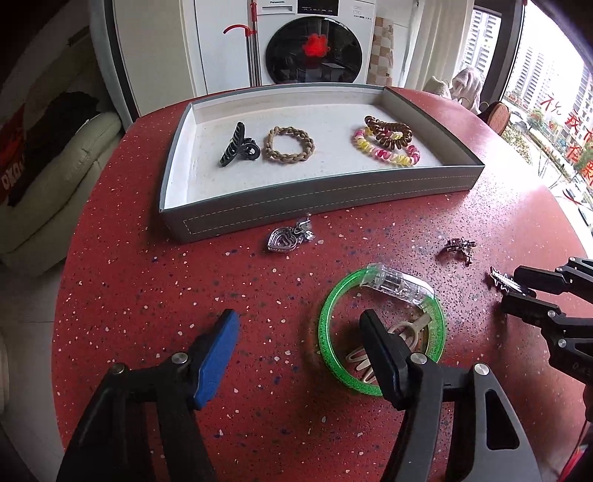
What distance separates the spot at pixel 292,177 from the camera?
Around 18.4 cm.
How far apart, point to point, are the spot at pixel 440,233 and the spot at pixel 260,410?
Around 18.0 cm.
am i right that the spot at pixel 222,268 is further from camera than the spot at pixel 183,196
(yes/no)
No.
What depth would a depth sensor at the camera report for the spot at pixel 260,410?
Around 9.9 cm.
